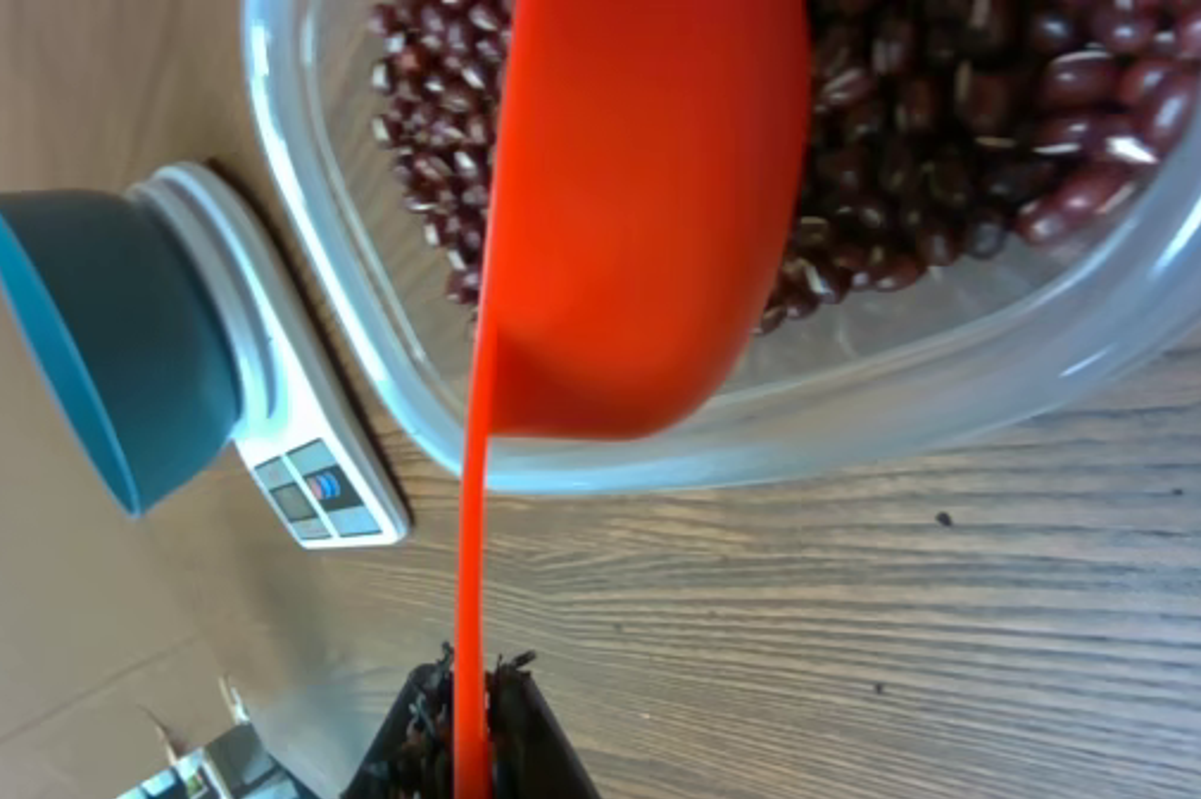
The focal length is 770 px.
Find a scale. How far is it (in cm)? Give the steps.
Location: (298, 436)
Endpoints: (164, 166), (353, 545)
Size in pixels = sqrt((353 - 164)^2 + (545 - 166)^2) = 424 px
Real size: about 21.4 cm
Depth = focal length * real size / size in pixels = 770 * 21.4 / 424 = 38.9 cm
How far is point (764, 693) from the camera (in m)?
0.23
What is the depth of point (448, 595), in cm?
38.3
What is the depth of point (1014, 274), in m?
0.10
